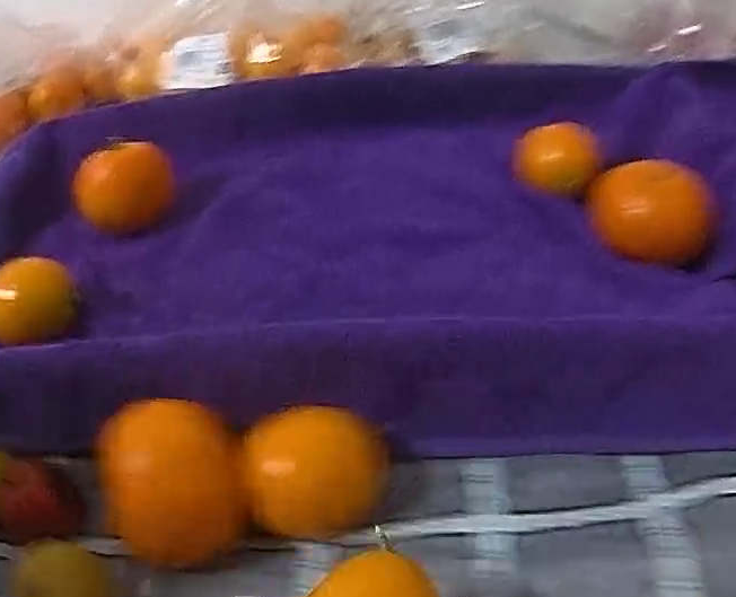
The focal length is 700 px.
### the depth at the spot at pixel (42,328)? I need it in m. Just the number.
0.225

### What's the straight distance from the spot at pixel (373,409) over to the grey grid-patterned blanket at (689,534)? I need it in m. Just the number.
0.086

### The spot at pixel (484,117): less than 0.49 m from camera? Write 1 for yes and 0 for no.
1

### I'm trying to tell which is farther from the camera, the spot at pixel (467,90) or the grey grid-patterned blanket at (689,534).
spot at pixel (467,90)

### What's the range from the camera to the spot at pixel (605,467)? I need it in m. Just the number.
0.171

